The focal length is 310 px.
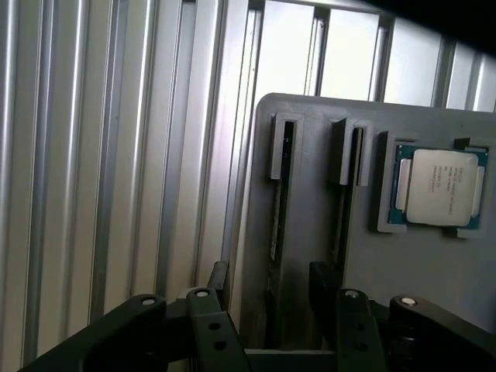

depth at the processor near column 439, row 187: 0.170 m
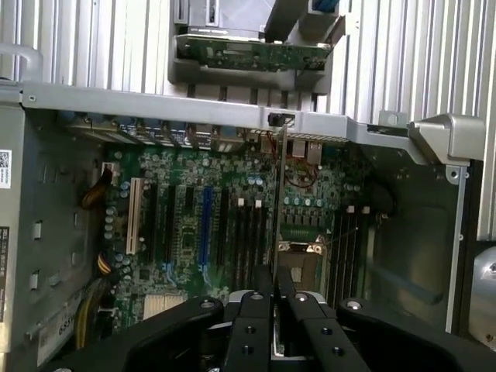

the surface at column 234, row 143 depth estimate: 0.287 m
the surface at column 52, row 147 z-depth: 0.238 m
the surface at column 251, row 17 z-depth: 0.380 m
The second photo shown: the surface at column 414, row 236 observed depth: 0.308 m
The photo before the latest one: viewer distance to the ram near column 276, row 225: 0.178 m
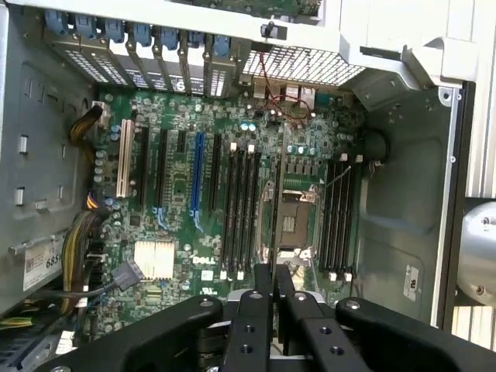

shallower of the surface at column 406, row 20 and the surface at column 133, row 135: the surface at column 133, row 135
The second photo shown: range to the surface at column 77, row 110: 0.201 m
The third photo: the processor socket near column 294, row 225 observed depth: 0.380 m
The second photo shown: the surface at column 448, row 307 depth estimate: 0.255 m
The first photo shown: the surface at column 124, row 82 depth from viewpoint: 0.182 m
